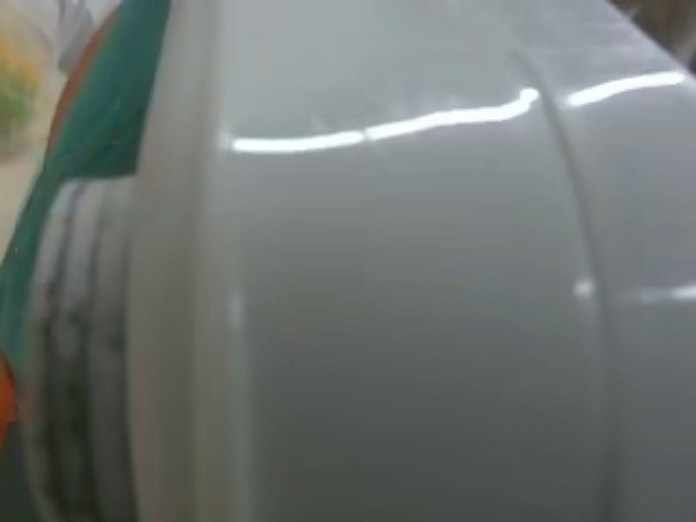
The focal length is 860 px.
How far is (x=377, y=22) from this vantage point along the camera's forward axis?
0.076 metres

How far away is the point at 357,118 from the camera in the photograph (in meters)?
0.062

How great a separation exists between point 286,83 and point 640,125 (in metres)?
0.026

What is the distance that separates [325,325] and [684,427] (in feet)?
0.075

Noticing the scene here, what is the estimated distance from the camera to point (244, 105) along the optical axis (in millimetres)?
62

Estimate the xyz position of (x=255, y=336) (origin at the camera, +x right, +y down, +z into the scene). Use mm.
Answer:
(-6, 4, 52)

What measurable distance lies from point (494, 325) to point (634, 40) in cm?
3.7

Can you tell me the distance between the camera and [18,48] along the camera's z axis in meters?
0.686

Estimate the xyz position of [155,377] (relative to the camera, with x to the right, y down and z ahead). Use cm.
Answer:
(-1.2, 0.7, 5.4)

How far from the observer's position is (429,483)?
0.052 metres

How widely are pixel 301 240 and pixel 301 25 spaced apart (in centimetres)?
2.8

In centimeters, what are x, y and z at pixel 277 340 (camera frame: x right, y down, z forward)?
(-0.4, 0.5, 5.2)

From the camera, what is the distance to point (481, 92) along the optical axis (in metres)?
0.066

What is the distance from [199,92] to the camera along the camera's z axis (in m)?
0.064

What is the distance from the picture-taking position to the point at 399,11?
3.07 inches

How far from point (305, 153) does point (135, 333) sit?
0.055ft

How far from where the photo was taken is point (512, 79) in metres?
0.068
